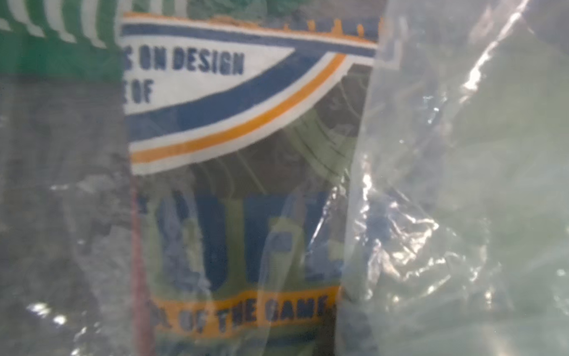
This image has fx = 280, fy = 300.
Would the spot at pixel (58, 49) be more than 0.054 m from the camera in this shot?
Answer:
Yes
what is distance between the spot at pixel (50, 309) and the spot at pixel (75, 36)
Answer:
Around 0.100 m, point to point.
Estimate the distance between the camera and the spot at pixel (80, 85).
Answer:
The spot at pixel (80, 85) sits about 0.120 m away.
